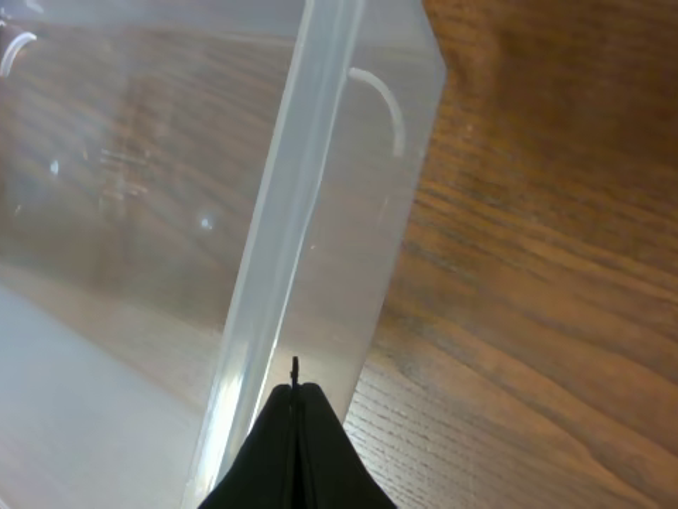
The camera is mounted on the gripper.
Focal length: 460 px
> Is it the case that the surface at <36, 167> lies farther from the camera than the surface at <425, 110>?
yes
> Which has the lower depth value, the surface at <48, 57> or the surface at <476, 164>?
the surface at <476, 164>
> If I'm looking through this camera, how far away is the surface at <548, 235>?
7.9 inches
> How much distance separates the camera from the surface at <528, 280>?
8.0 inches
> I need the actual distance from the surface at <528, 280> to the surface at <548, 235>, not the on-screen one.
0.8 inches
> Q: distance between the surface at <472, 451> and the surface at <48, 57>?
12.5 inches
